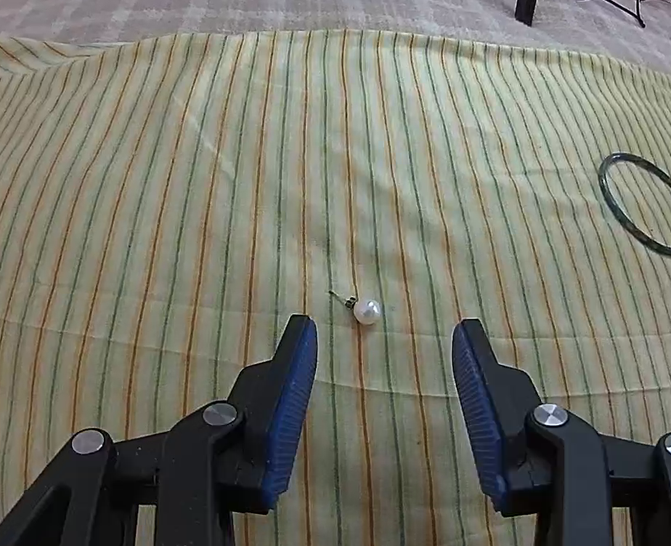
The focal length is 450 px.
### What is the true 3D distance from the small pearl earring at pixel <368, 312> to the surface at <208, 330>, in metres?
0.053 m

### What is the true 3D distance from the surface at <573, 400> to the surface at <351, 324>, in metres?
0.085 m

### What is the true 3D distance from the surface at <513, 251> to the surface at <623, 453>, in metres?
0.111 m

